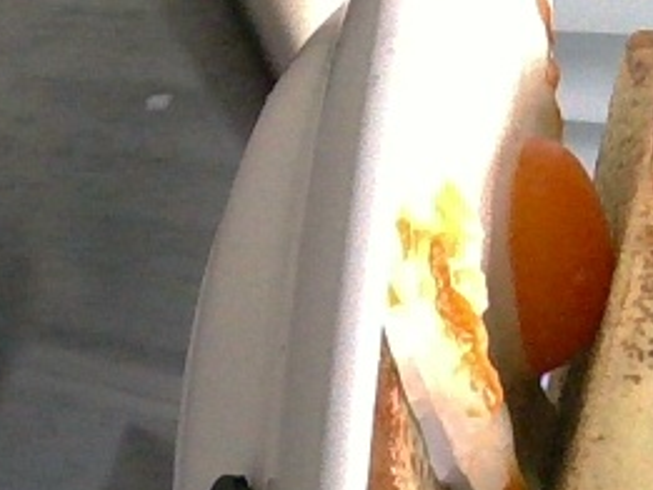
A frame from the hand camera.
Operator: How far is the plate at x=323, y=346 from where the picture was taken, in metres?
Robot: 0.076 m
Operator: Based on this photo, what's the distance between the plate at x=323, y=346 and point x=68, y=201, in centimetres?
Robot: 12.5 cm
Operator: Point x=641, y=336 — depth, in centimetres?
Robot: 13.0 cm
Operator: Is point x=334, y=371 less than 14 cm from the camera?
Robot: Yes
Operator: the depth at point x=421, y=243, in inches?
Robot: 4.8 in
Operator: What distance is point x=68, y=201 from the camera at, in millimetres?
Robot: 189 mm
